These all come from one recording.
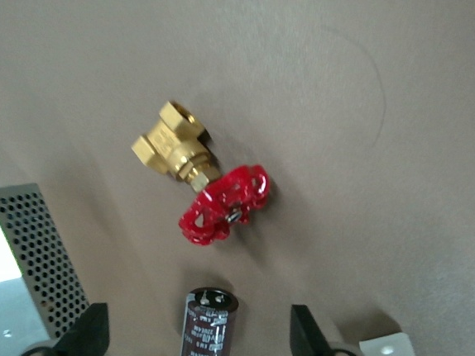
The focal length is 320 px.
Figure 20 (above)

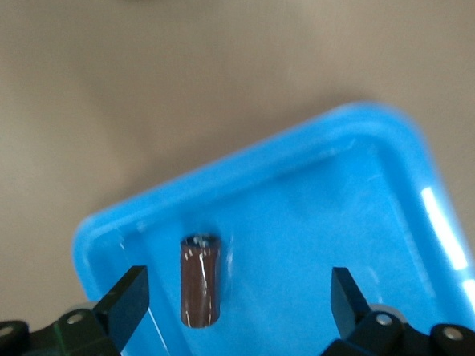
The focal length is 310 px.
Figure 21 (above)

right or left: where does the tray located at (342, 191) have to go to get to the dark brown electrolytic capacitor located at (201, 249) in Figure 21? left
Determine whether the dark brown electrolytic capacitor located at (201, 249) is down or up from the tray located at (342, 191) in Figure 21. down
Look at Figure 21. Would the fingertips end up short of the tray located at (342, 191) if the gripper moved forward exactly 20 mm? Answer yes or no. yes
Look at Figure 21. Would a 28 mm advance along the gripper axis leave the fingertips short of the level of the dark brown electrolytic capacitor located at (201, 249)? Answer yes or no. yes
